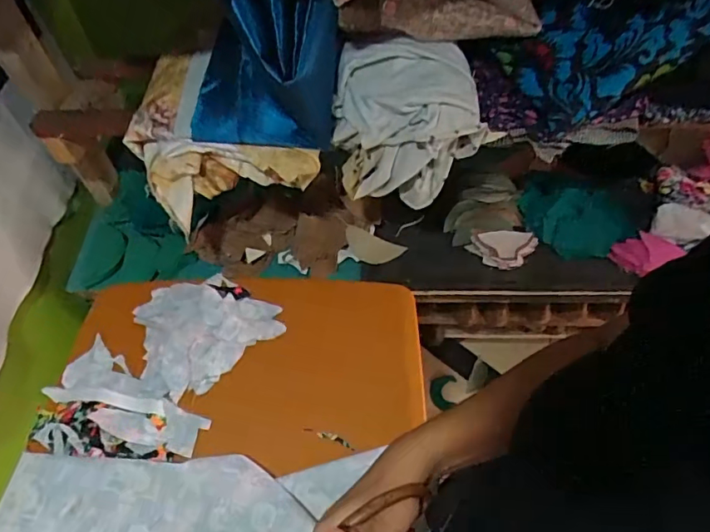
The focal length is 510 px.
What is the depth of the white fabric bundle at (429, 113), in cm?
67.6
